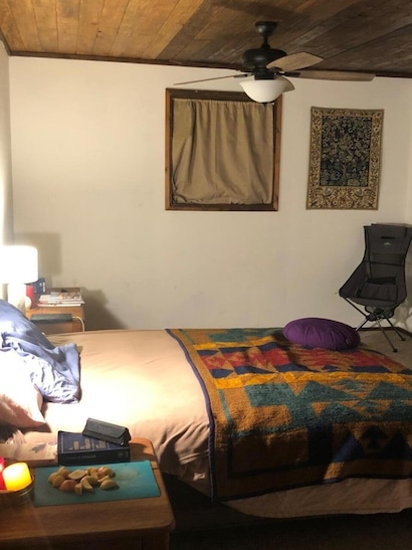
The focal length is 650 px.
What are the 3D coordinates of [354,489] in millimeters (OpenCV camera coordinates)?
(600, 866, 2618)

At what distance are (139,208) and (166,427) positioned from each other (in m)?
3.17

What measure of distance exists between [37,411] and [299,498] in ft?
3.56

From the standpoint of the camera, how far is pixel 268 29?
382cm

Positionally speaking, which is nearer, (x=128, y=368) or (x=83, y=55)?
(x=128, y=368)

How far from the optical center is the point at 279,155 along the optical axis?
5.64 meters

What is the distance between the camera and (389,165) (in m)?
5.89

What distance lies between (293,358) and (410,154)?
10.8ft

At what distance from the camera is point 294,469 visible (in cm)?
259

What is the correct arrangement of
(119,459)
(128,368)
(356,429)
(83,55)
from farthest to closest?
1. (83,55)
2. (128,368)
3. (356,429)
4. (119,459)

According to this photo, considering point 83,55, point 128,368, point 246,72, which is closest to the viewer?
point 128,368

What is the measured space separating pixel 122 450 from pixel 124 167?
11.6 feet

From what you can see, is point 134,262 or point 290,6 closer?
point 290,6

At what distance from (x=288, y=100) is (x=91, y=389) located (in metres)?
3.60

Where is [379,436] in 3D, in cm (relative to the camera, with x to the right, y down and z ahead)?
(71, 66, 264)

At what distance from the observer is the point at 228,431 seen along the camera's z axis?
256 cm

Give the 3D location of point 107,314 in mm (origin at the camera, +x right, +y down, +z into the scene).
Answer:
(-832, 331, 5556)

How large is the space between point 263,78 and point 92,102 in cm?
205

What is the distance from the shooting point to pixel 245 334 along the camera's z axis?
151 inches

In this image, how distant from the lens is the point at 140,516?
1857mm

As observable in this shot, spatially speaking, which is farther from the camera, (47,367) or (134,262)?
(134,262)

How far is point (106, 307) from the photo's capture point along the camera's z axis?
555 cm

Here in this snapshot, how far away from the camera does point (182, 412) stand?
8.62 feet
